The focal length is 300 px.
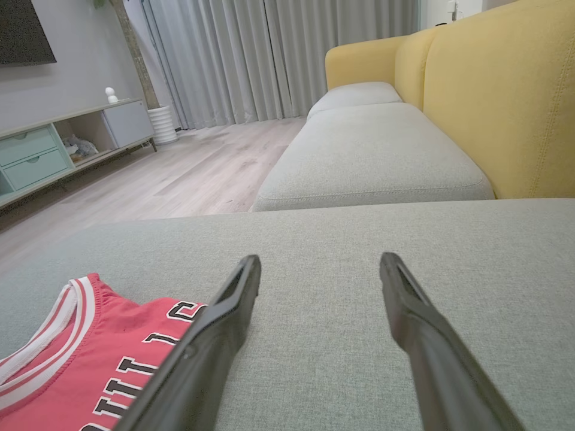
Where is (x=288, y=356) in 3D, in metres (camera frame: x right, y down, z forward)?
(0.001, 0.123, 0.249)

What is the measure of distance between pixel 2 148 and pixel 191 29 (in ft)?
8.335

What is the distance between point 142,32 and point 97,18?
0.666 meters

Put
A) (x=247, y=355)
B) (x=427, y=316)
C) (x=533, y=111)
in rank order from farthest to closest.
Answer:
(x=533, y=111)
(x=247, y=355)
(x=427, y=316)

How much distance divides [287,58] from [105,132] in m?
2.092

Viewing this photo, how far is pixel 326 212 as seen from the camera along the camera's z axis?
19.74 inches

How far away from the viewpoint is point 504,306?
0.813 ft

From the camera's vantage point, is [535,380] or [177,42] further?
[177,42]

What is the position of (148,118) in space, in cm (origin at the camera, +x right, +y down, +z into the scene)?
(-134.3, -93.2, 306.4)

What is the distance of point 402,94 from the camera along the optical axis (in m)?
2.082

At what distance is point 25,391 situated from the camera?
24.0 centimetres

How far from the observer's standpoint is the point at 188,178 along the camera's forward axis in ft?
6.981

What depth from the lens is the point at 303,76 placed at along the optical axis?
3.603 meters

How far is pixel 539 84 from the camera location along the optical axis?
0.486 meters

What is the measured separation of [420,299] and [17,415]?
1.059ft

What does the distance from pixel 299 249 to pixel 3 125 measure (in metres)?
2.667

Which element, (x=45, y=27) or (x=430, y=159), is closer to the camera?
(x=430, y=159)

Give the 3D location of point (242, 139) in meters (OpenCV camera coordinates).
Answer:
(-0.434, -0.745, 3.049)

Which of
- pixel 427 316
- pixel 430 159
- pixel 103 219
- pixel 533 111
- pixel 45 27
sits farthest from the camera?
pixel 45 27

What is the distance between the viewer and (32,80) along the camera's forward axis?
7.692 feet

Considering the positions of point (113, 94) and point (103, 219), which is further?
point (113, 94)

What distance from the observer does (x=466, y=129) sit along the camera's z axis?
2.737 feet

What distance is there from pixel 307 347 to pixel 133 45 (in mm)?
3658
